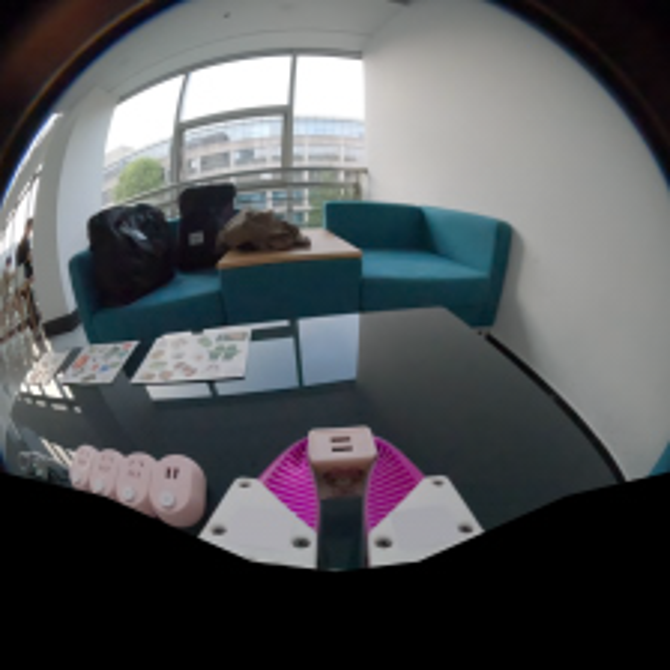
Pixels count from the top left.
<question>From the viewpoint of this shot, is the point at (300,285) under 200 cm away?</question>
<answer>yes</answer>
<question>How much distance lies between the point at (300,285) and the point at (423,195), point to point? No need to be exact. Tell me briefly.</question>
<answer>About 128 cm, straight-line.</answer>
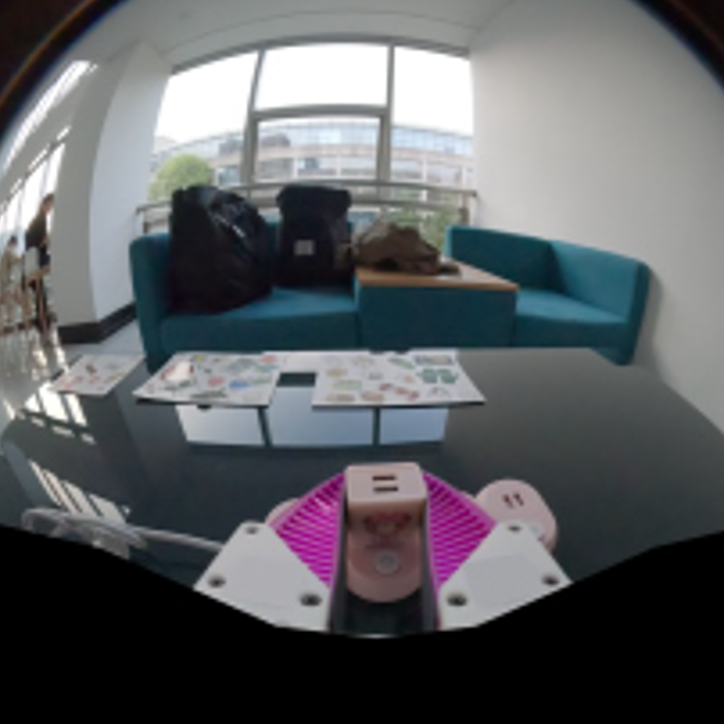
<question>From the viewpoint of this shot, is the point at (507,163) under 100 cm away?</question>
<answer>no</answer>
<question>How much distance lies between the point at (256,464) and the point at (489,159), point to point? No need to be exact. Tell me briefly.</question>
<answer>About 277 cm, straight-line.</answer>
